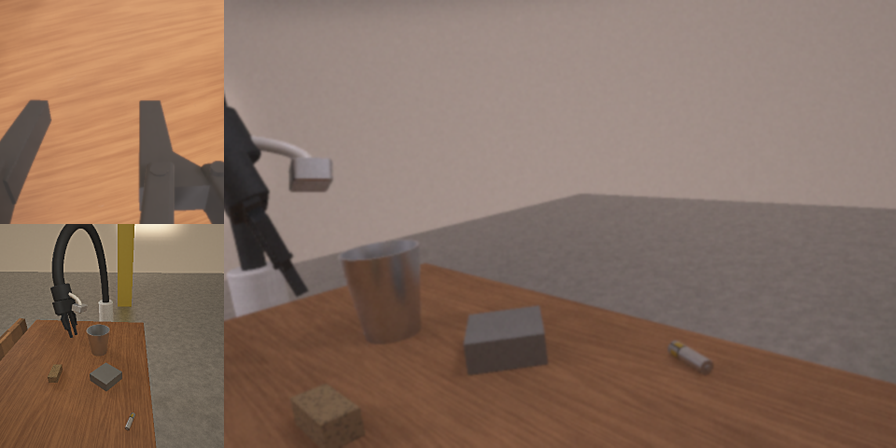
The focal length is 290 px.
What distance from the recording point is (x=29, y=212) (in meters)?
0.21

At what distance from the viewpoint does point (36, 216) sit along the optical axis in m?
0.21

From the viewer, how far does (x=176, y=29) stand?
0.19 m

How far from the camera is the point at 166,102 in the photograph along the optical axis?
20.1 centimetres

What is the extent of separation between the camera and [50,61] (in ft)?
0.59
